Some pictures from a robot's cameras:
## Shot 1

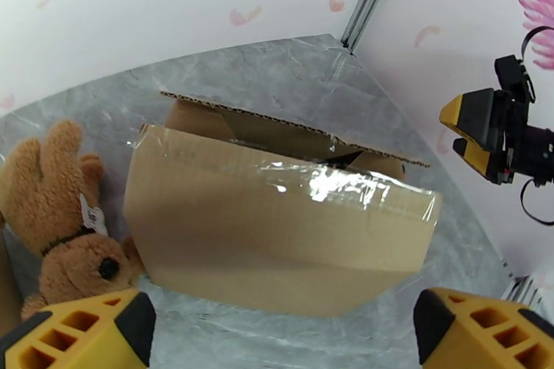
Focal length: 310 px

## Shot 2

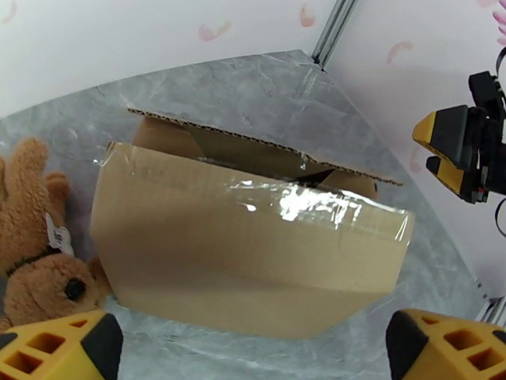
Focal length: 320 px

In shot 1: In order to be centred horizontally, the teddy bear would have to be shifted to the right.
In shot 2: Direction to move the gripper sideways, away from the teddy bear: right.
